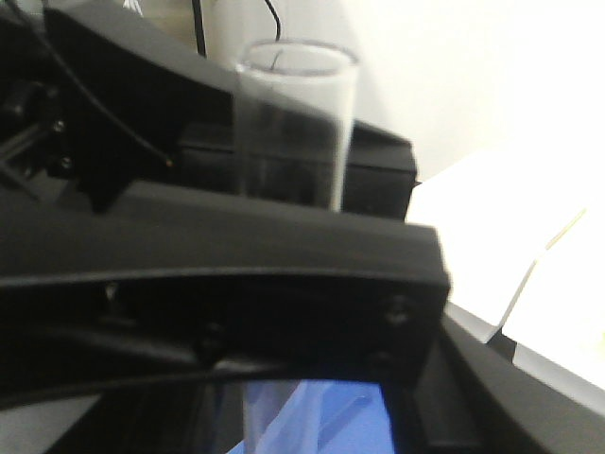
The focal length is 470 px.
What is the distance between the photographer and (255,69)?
0.080 metres

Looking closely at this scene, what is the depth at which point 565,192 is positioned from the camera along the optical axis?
580 mm

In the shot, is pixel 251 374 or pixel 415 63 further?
pixel 415 63

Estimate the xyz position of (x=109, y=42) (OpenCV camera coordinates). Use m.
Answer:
(-0.043, -0.038, 0.106)

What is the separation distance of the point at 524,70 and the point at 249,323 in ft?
2.199

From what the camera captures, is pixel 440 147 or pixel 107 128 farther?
pixel 440 147

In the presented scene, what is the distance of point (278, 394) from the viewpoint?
10.4 cm

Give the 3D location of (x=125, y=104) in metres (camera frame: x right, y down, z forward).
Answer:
(-0.042, -0.026, 0.112)

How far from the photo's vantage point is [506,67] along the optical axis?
0.643 meters

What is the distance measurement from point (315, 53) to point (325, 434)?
15.19 inches

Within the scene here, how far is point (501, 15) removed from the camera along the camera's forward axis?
62.4cm

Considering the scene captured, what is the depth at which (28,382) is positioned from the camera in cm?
6.1

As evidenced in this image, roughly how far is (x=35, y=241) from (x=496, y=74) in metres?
0.699

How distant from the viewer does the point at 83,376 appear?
0.207ft

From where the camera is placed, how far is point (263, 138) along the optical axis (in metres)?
0.085

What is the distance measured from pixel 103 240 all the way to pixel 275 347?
28 millimetres

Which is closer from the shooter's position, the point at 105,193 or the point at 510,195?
the point at 105,193

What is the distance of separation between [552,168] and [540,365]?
0.309 m

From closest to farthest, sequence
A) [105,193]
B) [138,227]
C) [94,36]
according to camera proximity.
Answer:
[138,227]
[94,36]
[105,193]

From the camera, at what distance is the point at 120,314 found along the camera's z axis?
0.061 metres

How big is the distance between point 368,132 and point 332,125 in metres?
0.028

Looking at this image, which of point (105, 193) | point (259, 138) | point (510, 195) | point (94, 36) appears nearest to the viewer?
point (259, 138)

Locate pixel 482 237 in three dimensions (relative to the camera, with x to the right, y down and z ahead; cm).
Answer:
(24.0, 3.3, 63.1)
